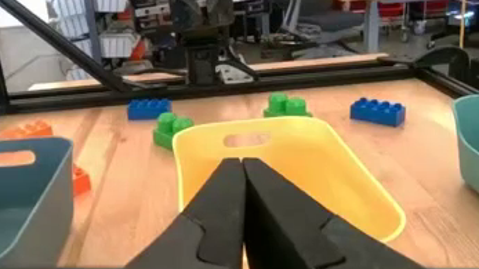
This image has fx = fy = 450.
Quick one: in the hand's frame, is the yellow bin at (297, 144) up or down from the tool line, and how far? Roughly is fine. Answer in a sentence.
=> The up/down offset of the yellow bin at (297, 144) from the tool axis, in gripper coordinates, is 13 cm down.
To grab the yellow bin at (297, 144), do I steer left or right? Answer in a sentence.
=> With respect to the fingers, the yellow bin at (297, 144) is located on the right.
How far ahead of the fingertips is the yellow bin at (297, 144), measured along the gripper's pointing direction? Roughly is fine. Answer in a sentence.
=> Moving straight along its axis, the tool tip reaches the level of the yellow bin at (297, 144) after 29 cm.
